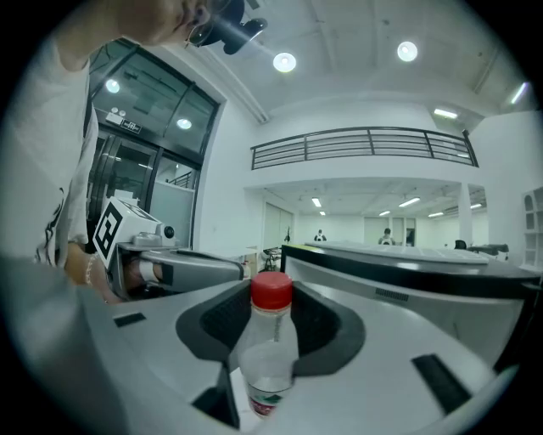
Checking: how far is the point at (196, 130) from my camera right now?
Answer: 2.34 m
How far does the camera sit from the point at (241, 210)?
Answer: 3.44 m
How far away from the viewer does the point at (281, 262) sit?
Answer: 0.30 m
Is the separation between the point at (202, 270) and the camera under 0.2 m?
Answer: yep
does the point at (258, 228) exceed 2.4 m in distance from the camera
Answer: yep
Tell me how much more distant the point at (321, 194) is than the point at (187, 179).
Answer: 1.64 m
